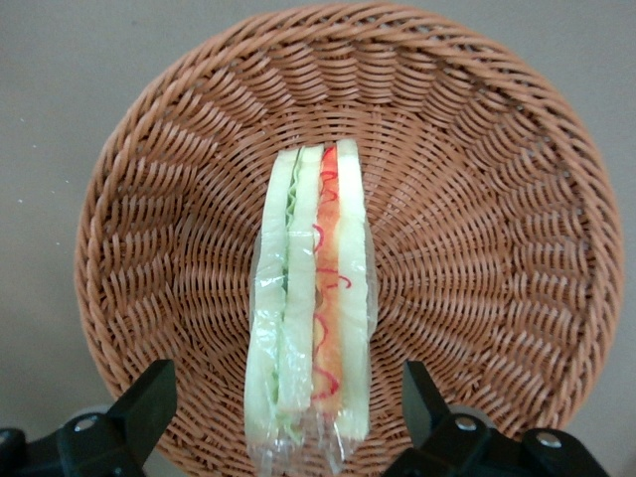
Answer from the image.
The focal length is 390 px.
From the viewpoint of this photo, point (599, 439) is 28 centimetres away.
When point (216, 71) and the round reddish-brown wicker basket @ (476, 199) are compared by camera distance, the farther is the round reddish-brown wicker basket @ (476, 199).
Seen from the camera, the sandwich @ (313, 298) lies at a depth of 16 centimetres.
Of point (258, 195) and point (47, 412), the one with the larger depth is point (47, 412).
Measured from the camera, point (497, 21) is 23 centimetres away.
